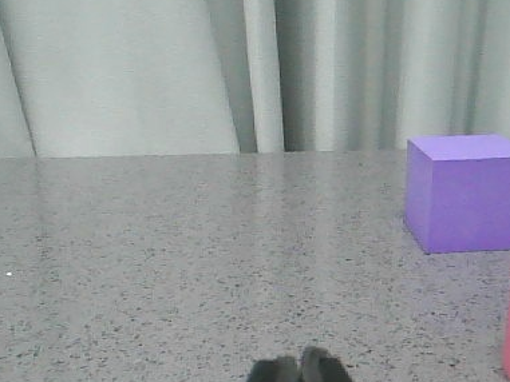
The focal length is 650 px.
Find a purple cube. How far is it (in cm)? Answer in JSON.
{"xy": [469, 179], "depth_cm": 38.6}
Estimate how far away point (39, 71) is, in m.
0.604
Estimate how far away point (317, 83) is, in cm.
63.5
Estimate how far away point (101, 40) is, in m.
0.596
